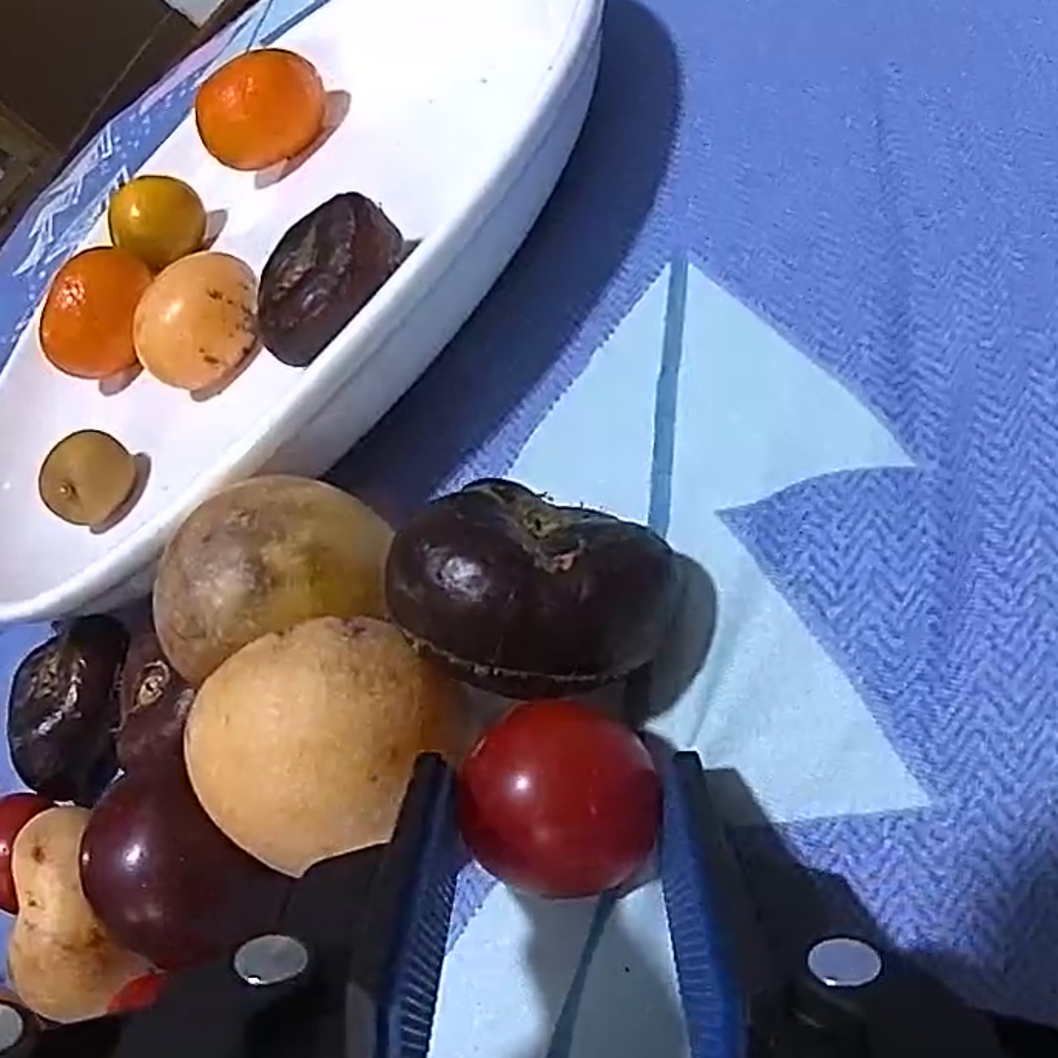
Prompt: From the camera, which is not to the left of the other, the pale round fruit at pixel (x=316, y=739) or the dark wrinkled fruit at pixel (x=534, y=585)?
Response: The dark wrinkled fruit.

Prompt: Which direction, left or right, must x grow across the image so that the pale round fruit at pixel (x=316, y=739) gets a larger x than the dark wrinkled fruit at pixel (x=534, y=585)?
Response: Left.

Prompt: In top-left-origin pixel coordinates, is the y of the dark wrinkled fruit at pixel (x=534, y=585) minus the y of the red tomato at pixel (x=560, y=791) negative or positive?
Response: Negative.

